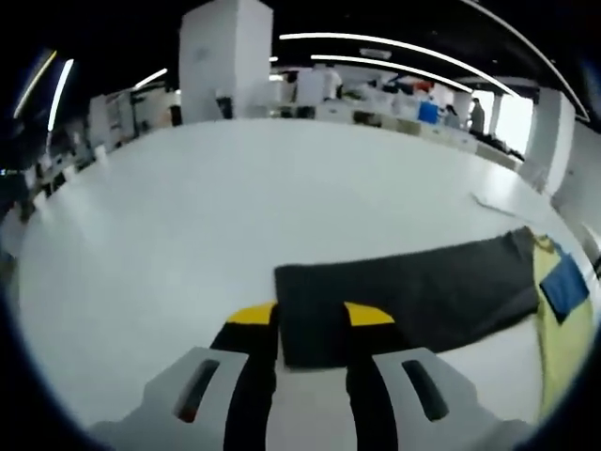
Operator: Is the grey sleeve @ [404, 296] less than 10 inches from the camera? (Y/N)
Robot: Y
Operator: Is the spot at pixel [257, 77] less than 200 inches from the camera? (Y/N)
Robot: Y
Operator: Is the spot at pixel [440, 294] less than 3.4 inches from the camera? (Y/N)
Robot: N
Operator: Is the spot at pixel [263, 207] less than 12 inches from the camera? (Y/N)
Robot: Y
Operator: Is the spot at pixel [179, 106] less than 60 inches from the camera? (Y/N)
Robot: N
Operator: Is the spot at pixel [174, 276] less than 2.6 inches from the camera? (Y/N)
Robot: N
